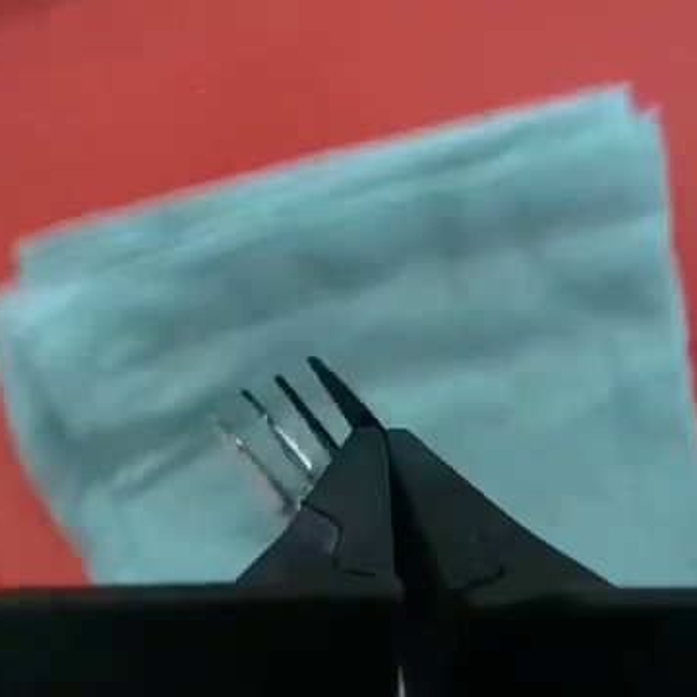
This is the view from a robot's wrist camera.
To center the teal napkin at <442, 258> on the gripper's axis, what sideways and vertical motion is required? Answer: It's 0.009 meters to the right and 0.033 meters up in the gripper's frame.
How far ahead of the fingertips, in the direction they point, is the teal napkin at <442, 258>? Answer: The teal napkin at <442, 258>: 0.012 meters.
